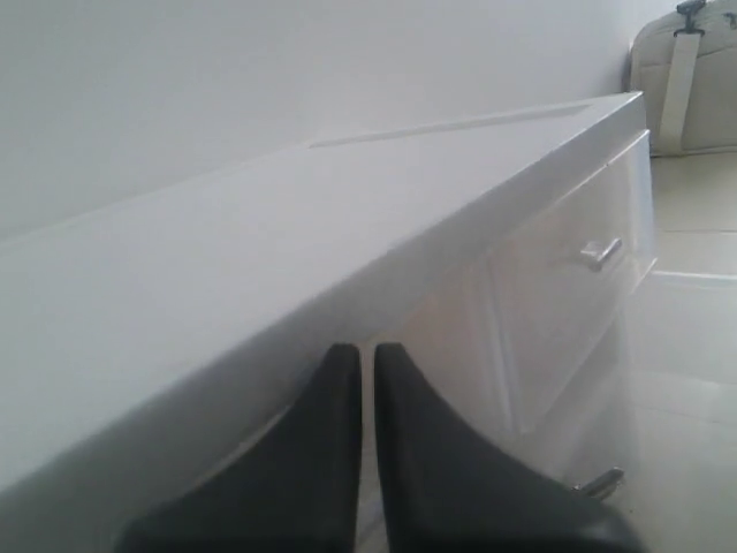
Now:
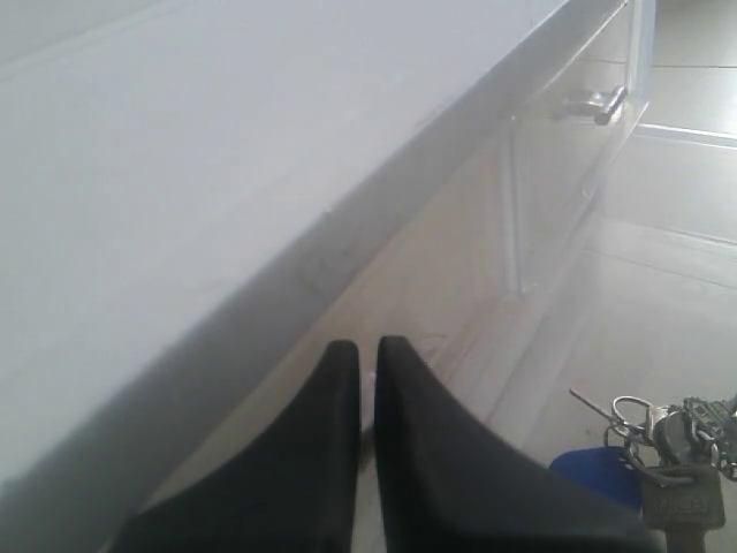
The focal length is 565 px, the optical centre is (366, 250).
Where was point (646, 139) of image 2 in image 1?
[665, 294]
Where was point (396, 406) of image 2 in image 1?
on the gripper
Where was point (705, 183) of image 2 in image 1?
[727, 333]
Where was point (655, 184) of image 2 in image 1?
[677, 335]
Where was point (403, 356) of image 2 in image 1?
on the gripper
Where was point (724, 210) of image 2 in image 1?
out of view
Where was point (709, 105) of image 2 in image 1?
[724, 263]
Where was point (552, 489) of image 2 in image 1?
on the gripper
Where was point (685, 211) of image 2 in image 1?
[710, 359]
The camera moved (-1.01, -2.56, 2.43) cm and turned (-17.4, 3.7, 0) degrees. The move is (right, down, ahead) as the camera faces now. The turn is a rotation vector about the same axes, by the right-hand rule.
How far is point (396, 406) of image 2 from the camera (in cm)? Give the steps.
Same point in image 1: it moves with the camera, so can't triangulate
Depth ≈ 8.7 cm
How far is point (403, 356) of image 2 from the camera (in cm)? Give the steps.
Same point in image 1: it moves with the camera, so can't triangulate
Depth ≈ 10.6 cm
